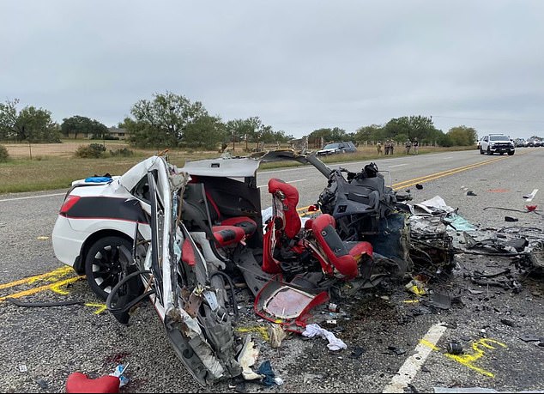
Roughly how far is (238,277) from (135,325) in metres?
1.22

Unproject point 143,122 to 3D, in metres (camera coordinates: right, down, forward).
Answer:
(-15.96, -9.29, 51.72)

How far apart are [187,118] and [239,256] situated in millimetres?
50595

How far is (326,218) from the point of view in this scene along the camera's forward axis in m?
3.70

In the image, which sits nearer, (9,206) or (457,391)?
(457,391)

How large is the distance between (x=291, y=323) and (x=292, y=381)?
0.84 metres

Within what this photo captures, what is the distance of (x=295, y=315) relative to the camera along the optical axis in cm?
369

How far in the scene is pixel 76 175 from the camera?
17.4 m

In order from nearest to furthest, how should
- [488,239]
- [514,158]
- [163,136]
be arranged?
[488,239] < [514,158] < [163,136]

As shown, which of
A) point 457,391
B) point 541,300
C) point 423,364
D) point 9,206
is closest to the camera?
point 457,391

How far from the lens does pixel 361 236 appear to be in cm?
434

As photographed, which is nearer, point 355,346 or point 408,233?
point 355,346

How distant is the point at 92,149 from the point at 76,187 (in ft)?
114

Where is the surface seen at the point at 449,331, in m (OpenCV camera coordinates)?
(1.51, 1.15, 3.55)

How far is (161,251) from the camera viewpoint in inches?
110

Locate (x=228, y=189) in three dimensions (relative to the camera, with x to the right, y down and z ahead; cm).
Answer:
(-53, -9, 510)

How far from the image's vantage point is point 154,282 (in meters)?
2.78

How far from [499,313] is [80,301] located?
403 centimetres

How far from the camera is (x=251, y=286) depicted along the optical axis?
13.5 ft

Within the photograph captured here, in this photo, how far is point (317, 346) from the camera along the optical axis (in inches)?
129

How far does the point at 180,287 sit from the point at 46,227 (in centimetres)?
552

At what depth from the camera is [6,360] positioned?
3035mm

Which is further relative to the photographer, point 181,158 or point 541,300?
point 181,158
